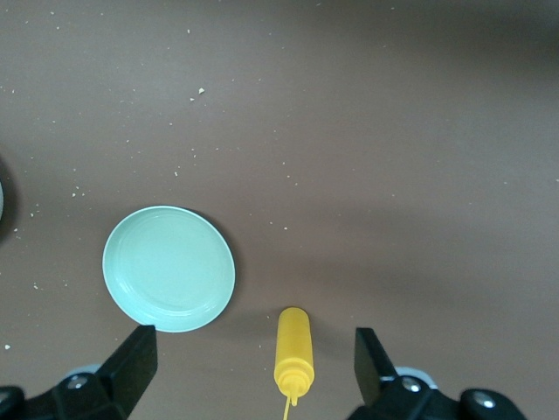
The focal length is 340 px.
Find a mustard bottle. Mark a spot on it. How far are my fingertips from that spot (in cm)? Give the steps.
Where the fingertips would meet: pixel (259, 334), depth ≈ 16.4 cm
Mustard bottle: pixel (293, 353), depth ≈ 41.1 cm
Forward = object depth − fingertip depth = 41.1 − 16.4 = 24.7 cm
Right of the fingertips ≈ 2.6 cm
Down from the fingertips ≈ 11.4 cm
Straight-line distance = √(forward² + right² + down²) = √(24.7² + 2.6² + 11.4²) = 27.3 cm
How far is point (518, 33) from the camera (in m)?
0.443
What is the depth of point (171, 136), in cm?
48.2
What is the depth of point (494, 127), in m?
0.468
